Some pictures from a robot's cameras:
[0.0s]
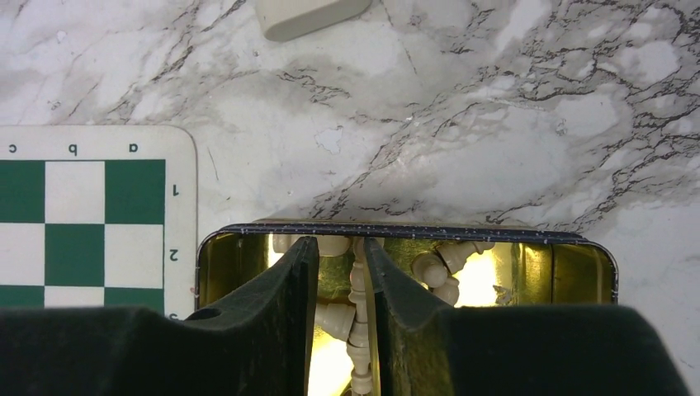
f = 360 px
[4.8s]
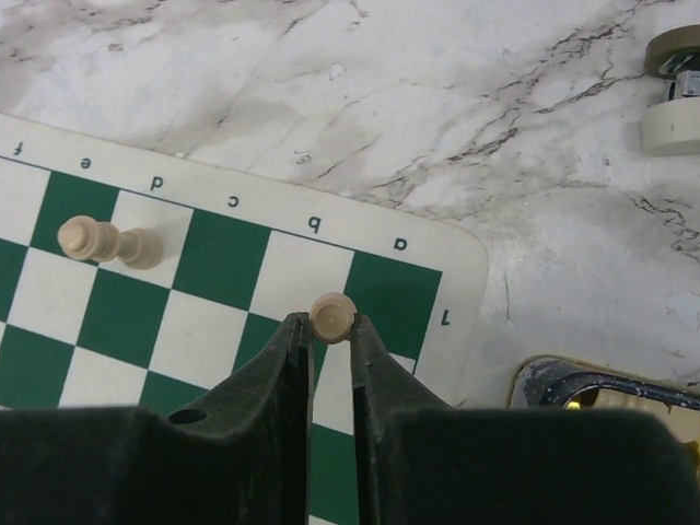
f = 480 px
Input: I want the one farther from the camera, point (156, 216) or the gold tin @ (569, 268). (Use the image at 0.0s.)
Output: Point (156, 216).
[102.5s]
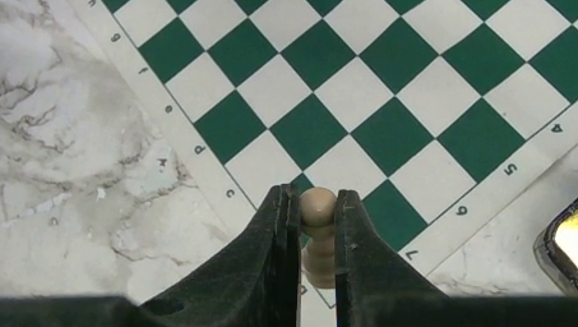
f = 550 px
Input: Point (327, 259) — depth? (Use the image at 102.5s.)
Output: 14.3 centimetres.
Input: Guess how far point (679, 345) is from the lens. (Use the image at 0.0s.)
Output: 18.9 centimetres.
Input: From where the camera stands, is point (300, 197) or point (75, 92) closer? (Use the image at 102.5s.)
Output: Point (300, 197).
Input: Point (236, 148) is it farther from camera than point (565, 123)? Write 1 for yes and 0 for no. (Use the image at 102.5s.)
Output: 1
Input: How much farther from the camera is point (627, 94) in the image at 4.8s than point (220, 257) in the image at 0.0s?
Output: 2.6 centimetres.
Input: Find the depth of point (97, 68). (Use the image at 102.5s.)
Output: 40.4 centimetres.
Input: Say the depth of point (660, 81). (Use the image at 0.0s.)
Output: 18.8 centimetres.
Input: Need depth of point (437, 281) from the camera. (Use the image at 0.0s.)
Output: 17.3 centimetres.
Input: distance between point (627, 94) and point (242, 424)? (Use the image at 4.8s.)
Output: 20.0 centimetres.
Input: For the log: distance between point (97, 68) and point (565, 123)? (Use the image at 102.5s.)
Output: 31.5 centimetres.
